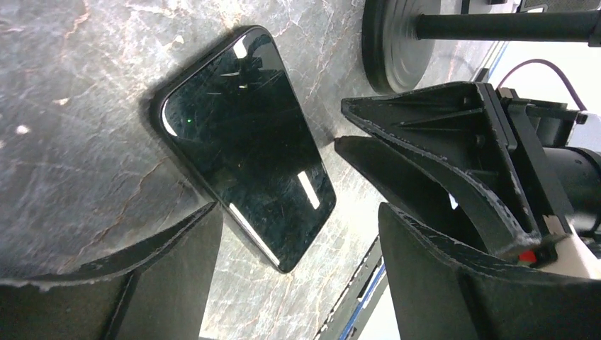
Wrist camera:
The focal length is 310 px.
How far is pixel (198, 245) from where the picture was taken? No need to be exact. Spell it out.
Answer:
one hundred twelve millimetres
How much farther into the scene does pixel (534, 107) lie than pixel (345, 37)? No need to be exact. Spell it out.
Answer:
two hundred nineteen millimetres
Any idea how far pixel (565, 305) is from pixel (448, 97)? No need to be exact. Spell it out.
Answer:
one hundred sixty millimetres
How far off is pixel (333, 207) from whoever took this picture? No need to be exact. Spell it out.
Answer:
two hundred thirty-nine millimetres
How far is pixel (448, 97) from where the picture was taken? No need to be exact. Spell it out.
Answer:
one hundred eighty-five millimetres
